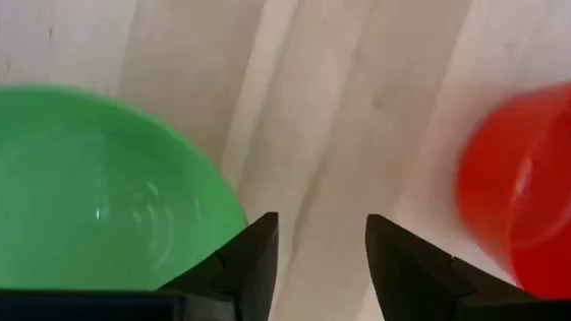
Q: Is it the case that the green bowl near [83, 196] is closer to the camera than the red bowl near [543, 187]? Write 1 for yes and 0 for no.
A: 1
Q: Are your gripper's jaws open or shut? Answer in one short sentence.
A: My gripper's jaws are open.
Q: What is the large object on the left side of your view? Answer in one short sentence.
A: It is a green bowl.
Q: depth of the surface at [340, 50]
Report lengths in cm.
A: 15.5
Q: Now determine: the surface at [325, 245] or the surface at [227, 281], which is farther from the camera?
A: surface at [325, 245]
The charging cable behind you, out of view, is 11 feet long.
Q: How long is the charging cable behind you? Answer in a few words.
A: 11 feet long
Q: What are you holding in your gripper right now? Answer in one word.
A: Nothing
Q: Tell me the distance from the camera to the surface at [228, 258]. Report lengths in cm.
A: 7.1
